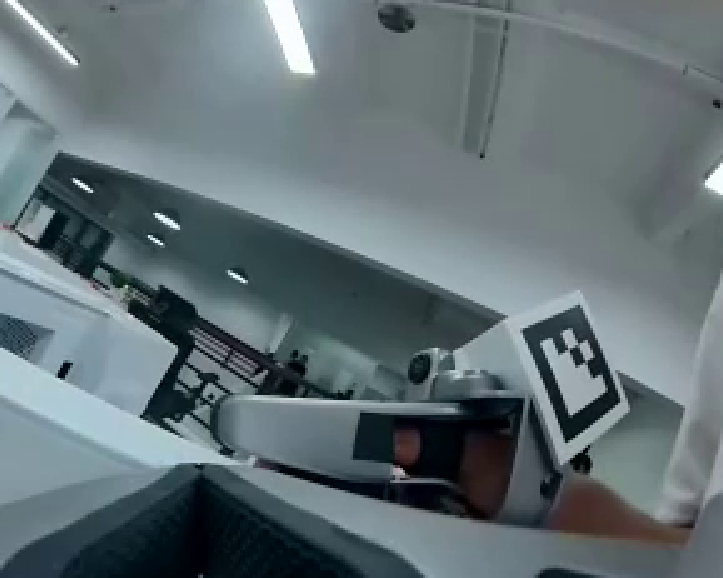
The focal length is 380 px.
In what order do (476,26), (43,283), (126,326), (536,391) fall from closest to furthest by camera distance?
(536,391), (43,283), (126,326), (476,26)

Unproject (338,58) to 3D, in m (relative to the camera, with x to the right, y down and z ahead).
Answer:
(-0.071, -2.035, 3.162)

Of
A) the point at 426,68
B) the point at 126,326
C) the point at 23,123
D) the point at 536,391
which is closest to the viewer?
the point at 536,391

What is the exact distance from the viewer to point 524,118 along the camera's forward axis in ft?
9.53

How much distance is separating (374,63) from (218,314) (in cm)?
346.2

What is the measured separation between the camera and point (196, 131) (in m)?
3.78

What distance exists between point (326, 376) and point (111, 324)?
4644mm

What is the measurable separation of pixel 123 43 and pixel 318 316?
4367 mm

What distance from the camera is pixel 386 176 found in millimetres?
3508

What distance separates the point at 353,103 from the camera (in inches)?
143.46

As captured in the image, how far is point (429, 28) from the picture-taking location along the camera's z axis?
261.8cm

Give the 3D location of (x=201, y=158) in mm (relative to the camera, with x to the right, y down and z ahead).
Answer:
(-1648, -1450, 3716)

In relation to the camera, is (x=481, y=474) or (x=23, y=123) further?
(x=23, y=123)

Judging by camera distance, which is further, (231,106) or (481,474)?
(231,106)

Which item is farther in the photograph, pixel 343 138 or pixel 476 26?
pixel 343 138

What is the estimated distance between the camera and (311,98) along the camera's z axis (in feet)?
12.09

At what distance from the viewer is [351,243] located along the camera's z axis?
3.45m

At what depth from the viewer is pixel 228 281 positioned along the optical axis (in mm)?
4788

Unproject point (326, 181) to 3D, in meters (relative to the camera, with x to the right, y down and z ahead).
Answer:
(-0.292, -1.010, 3.553)

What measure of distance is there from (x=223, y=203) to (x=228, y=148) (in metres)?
0.64

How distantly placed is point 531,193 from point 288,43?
233.0 centimetres

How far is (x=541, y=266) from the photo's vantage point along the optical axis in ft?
10.83

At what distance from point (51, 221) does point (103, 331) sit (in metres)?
3.69
